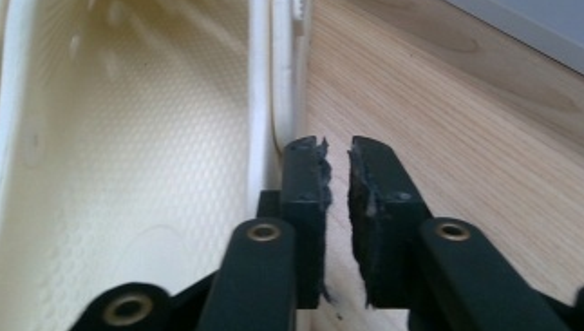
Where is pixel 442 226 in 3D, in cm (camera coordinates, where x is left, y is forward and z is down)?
(-2.7, 7.1, 1.1)

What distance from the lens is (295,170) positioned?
8.7 cm

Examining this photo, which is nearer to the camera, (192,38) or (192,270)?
(192,270)

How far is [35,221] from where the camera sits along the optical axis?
135 mm

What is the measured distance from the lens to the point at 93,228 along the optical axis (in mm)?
143

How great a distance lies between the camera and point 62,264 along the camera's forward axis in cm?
13.1

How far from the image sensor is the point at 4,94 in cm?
11.3

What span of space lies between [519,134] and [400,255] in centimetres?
11.6

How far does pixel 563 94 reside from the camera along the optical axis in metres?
0.168

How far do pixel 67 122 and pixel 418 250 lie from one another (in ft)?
0.506

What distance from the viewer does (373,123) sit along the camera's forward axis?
170 millimetres

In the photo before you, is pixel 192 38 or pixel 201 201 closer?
pixel 201 201

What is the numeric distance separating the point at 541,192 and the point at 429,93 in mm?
61

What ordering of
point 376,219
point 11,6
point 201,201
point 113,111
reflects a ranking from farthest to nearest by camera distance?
point 113,111
point 201,201
point 11,6
point 376,219

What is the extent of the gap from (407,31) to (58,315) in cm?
18.5

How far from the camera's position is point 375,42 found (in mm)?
192

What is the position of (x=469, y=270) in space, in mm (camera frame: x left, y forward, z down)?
(-27, 60, 16)

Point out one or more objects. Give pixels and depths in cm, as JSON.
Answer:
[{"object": "clog", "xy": [120, 170], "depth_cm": 16.2}]
